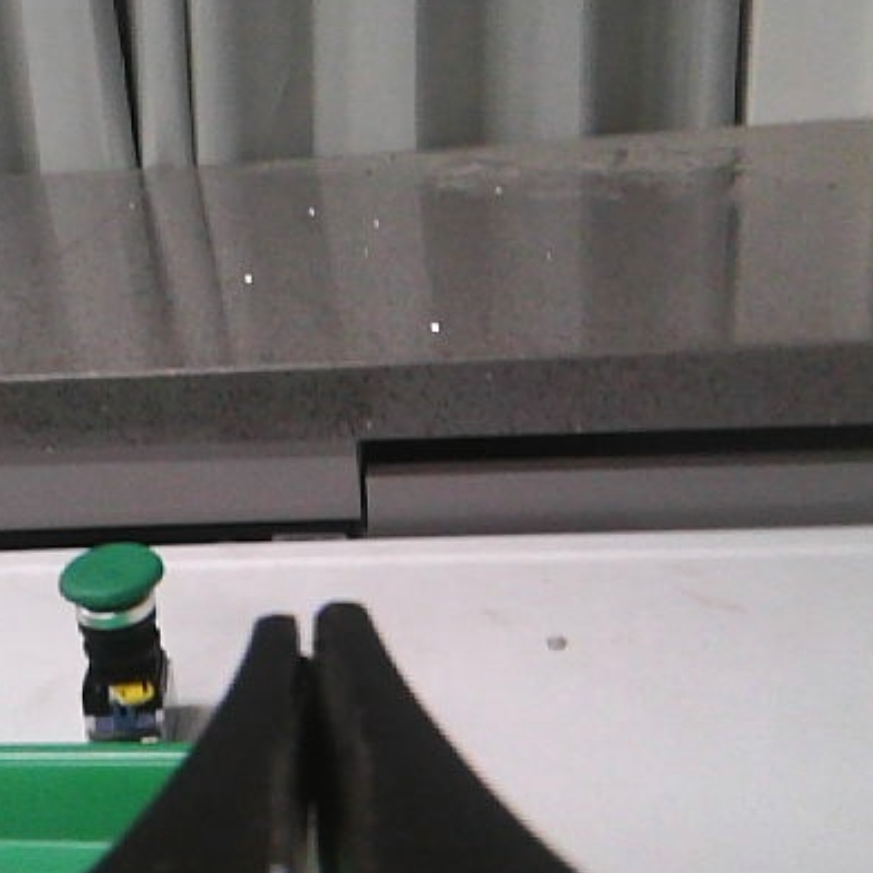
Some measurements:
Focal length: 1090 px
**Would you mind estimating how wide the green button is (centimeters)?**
3.6 centimeters

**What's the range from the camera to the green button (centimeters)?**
39.8 centimeters

